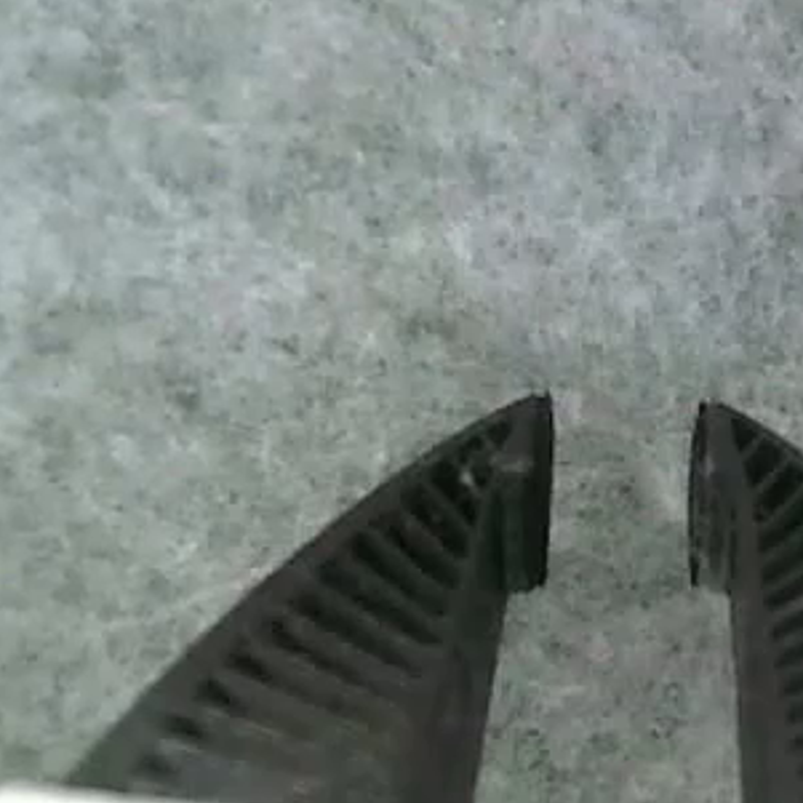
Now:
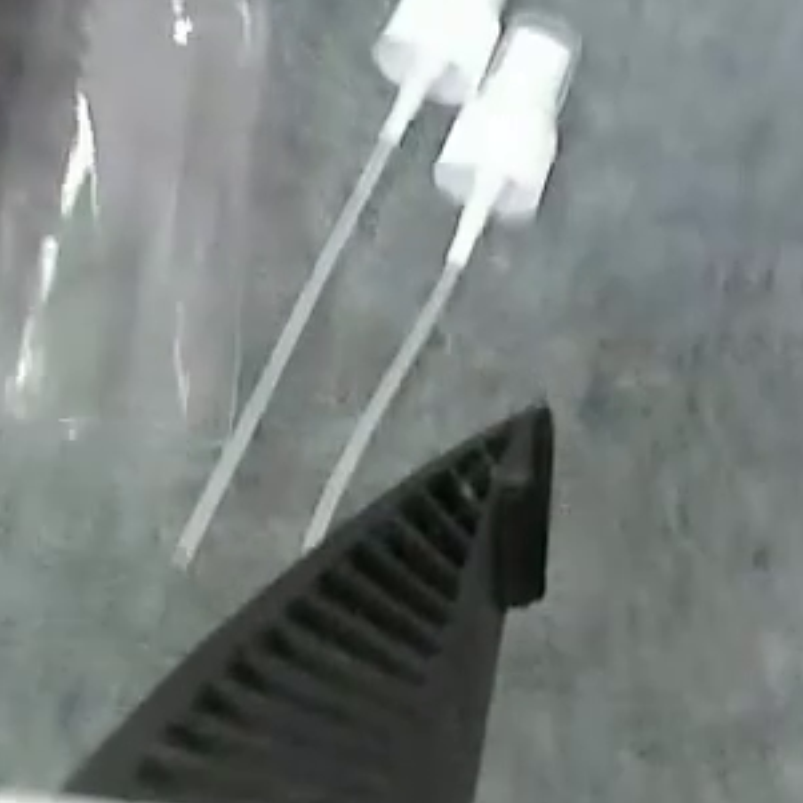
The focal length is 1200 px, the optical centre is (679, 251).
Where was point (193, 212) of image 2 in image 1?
out of view
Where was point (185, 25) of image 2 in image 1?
out of view
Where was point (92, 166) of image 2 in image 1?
out of view
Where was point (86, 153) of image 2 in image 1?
out of view
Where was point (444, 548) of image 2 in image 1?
on the gripper
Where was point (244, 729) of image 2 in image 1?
on the gripper
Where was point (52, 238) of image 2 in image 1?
out of view
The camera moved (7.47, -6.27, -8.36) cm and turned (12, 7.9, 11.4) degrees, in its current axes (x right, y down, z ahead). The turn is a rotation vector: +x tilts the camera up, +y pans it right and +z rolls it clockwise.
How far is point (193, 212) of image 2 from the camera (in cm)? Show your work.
Same point in image 1: out of view, so can't triangulate
Depth ≈ 24.7 cm
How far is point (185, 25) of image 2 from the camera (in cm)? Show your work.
Same point in image 1: out of view, so can't triangulate
Depth ≈ 25.8 cm
